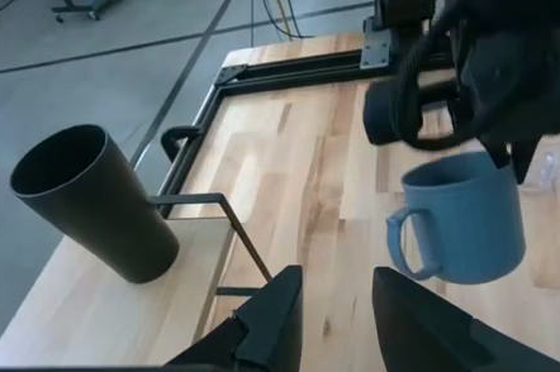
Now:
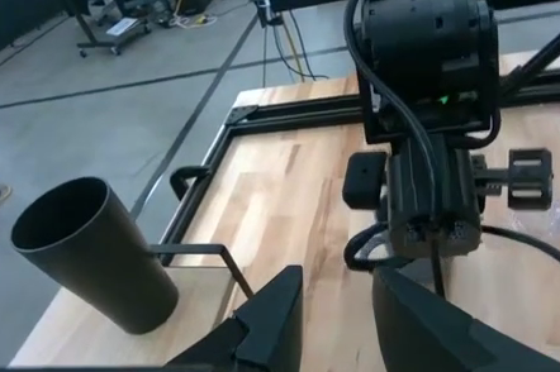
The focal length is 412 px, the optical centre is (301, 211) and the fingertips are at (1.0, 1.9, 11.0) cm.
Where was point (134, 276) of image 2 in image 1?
[135, 226]
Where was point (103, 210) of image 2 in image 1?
[102, 155]
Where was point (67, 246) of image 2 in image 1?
[69, 191]
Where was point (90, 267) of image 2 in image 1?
[92, 213]
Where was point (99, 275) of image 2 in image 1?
[101, 221]
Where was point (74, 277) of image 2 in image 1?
[75, 224]
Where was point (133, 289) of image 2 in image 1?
[135, 237]
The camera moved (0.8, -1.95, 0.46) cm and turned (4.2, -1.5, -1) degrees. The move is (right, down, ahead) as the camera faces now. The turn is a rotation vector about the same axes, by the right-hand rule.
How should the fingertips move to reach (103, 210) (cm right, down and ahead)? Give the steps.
In image 1: (102, 155)
Lens distortion: small
Corrected for the turn = (102, 155) rotated by (-4.2, 1.5, 1) degrees = (117, 183)
Shift in y = 183 - 210 = -27 px
Pixels from centre = 183 - 211 = -28 px
Depth = (focal length * move down - pixels from centre * move ahead) / shift = (412 * (-1.95) - (-28) * 0.46) / (-27) = (-803.4 - (-12.88)) / (-27) = -790.52 / (-27) = 29.3 cm
Right of the camera = (x - centre x) * depth / focal length = (103 - 301) * 29.3 / 412 = -14.1 cm
Down from the camera = (y - centre y) * depth / focal length = (210 - 211) * 29.3 / 412 = -0.1 cm
From the fingertips = (right, down, depth) - fingertips = (-14.1, -0.1, 29.3) - (1.0, 1.9, 11.0) = (-15.1, -2.0, 18.3) cm
Between the fingers? no
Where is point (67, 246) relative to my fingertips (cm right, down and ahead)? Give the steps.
In image 1: (69, 191)
Lens distortion: small
Corrected for the turn = (69, 191) rotated by (-4.2, 1.5, 1) degrees = (83, 217)
Shift in y = 217 - 246 = -29 px
Pixels from centre = 217 - 211 = 6 px
Depth = (focal length * move down - pixels from centre * move ahead) / shift = (412 * (-1.95) - 6 * 0.46) / (-29) = (-803.4 - 2.76) / (-29) = -806.16 / (-29) = 27.8 cm
Right of the camera = (x - centre x) * depth / focal length = (67 - 301) * 27.8 / 412 = -15.8 cm
Down from the camera = (y - centre y) * depth / focal length = (246 - 211) * 27.8 / 412 = 2.4 cm
From the fingertips = (right, down, depth) - fingertips = (-15.8, 2.4, 27.8) - (1.0, 1.9, 11.0) = (-16.8, 0.5, 16.8) cm
Between the fingers? no
